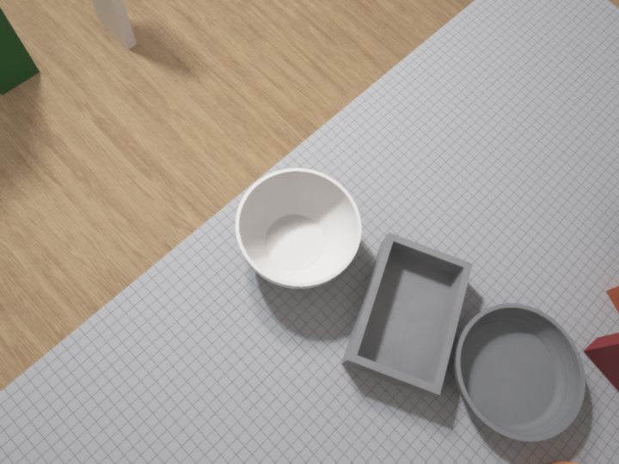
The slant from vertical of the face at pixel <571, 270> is 90 deg.
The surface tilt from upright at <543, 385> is 90 deg.
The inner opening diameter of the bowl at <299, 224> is 12.3 cm.
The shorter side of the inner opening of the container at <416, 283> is 8.1 cm.
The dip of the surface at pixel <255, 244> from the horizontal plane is 48 deg.
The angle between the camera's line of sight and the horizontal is 69 deg.
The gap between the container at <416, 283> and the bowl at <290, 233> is 2.9 cm.
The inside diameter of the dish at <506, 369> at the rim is 12.8 cm.
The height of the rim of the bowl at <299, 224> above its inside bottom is 5.5 cm.
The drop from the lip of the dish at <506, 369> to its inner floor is 2.8 cm.
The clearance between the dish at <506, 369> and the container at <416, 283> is 0.7 cm.
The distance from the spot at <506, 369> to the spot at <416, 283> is 13.2 cm.
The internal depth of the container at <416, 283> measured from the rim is 3.0 cm.
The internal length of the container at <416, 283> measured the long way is 12.9 cm.
